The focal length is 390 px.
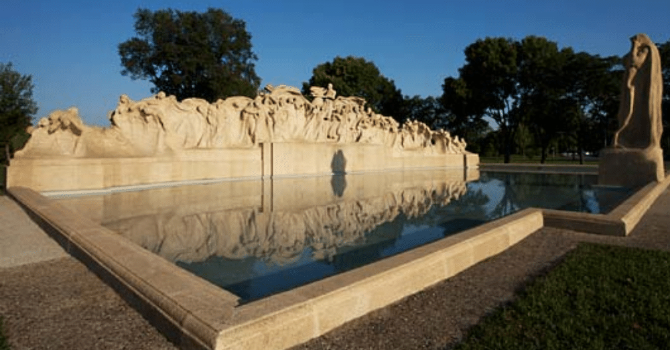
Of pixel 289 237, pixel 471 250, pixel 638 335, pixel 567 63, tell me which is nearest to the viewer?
pixel 638 335

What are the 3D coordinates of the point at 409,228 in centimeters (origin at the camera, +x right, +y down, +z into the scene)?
(137, 99, 719)

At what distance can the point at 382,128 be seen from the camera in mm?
25922

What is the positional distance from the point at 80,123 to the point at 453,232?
1165 cm

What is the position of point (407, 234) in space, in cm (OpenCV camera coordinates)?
(126, 102, 675)

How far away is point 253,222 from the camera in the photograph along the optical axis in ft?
25.3

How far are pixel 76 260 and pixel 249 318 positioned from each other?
344 centimetres

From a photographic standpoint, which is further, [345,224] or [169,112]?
[169,112]

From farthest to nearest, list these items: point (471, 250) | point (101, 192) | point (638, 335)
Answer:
point (101, 192) → point (471, 250) → point (638, 335)

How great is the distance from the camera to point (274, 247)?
19.4 feet

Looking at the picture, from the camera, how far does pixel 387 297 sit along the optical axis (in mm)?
3555

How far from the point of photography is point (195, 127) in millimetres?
15859

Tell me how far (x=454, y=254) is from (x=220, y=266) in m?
2.90

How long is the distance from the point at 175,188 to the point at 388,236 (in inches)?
344

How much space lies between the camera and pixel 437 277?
418cm

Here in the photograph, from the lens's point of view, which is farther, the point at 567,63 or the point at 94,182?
the point at 567,63

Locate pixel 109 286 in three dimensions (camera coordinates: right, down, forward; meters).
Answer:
(-2.25, 1.11, 3.91)

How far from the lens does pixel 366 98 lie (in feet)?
154

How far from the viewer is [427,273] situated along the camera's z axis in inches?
159

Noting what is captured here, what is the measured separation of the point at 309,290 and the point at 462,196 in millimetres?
9680

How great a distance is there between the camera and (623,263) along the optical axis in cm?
461

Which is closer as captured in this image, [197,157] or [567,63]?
[197,157]

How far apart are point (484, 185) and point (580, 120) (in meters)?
26.3
